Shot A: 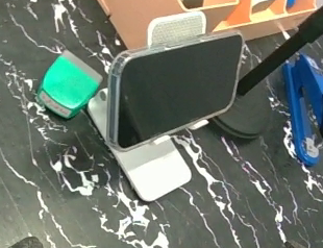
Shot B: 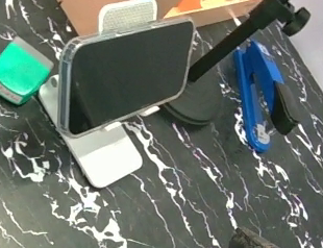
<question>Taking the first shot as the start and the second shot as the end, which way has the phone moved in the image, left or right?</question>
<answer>left</answer>
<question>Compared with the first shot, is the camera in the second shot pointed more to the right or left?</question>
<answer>right</answer>
